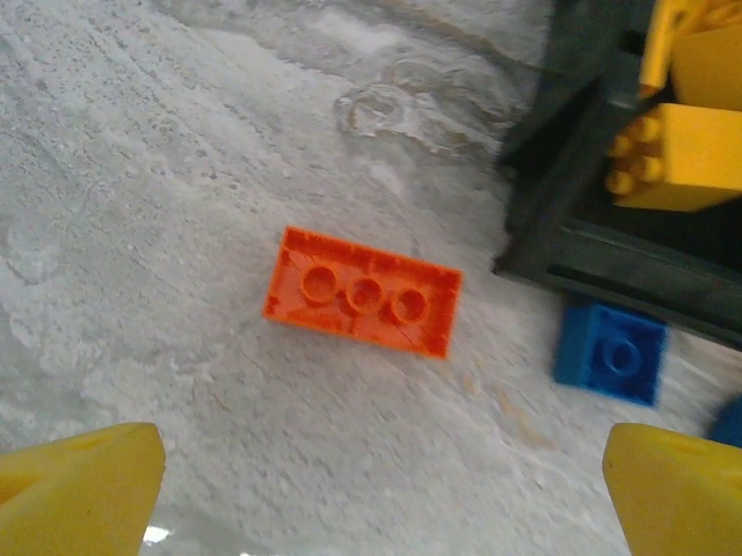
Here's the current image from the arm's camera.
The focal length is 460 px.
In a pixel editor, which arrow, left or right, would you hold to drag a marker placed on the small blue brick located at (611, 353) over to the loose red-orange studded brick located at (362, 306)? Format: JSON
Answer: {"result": "left"}
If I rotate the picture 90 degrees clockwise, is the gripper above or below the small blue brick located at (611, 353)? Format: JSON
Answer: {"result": "above"}
